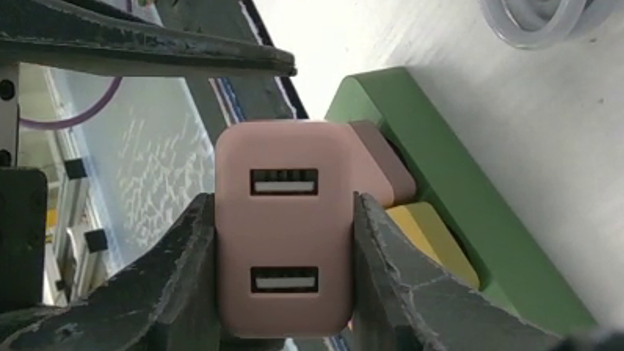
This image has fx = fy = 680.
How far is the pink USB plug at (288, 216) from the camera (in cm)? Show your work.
True size ≈ 3.9 cm
Endpoints: (288, 121), (288, 336)
Size in pixels = 336 − 121 = 215 px
Depth = focal length × true size ÷ size in pixels = 680 × 3.9 ÷ 215 = 12.3 cm
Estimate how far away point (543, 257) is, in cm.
25.6
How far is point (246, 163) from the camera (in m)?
0.122
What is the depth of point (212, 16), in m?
0.481
